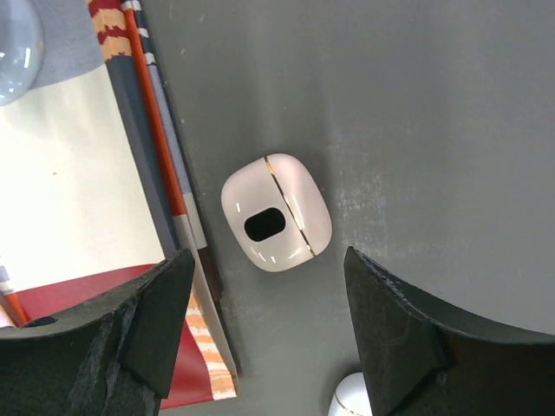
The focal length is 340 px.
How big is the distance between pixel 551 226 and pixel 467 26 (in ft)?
0.368

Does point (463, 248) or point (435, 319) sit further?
point (463, 248)

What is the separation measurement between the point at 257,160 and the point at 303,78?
0.154 feet

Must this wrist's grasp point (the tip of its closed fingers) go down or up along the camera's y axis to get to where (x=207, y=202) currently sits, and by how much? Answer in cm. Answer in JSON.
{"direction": "up", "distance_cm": 2.4}

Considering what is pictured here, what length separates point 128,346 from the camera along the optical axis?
82mm

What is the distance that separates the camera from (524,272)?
182 mm

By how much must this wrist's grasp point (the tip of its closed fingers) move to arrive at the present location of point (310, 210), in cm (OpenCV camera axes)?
(1.8, -2.0, 0.6)

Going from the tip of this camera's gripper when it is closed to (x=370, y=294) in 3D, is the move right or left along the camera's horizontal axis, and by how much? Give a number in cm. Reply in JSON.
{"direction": "right", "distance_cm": 3.4}

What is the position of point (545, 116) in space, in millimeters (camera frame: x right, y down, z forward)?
(133, -47, 167)

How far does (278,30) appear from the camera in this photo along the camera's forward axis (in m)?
0.160

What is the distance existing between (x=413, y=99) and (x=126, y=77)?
13.5cm

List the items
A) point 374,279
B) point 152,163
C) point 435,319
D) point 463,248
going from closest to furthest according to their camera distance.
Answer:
point 435,319 < point 374,279 < point 152,163 < point 463,248

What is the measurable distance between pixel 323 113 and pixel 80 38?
0.389 feet

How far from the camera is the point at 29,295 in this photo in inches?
7.16

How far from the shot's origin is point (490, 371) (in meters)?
0.051

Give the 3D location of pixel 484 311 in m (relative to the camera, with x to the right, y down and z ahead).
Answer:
(0.115, 0.056, 0.186)

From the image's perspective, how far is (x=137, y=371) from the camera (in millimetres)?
88

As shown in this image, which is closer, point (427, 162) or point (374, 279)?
point (374, 279)

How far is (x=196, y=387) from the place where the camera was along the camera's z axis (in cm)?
18.3

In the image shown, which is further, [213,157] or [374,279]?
[213,157]

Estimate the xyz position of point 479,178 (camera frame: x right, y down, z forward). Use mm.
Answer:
(103, -16, 173)

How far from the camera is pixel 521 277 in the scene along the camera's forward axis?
0.183 metres

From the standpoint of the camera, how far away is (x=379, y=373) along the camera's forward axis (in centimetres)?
10.0

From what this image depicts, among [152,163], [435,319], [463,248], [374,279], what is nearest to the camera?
[435,319]

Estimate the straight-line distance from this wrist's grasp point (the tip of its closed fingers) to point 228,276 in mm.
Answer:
43

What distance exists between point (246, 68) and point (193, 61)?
0.026 metres
